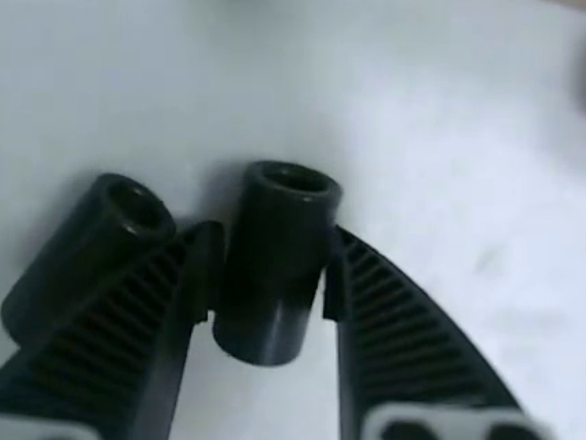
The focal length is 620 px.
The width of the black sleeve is 1.7 cm.
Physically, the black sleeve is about 3.7 cm in length.
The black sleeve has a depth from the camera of 10.4 cm.
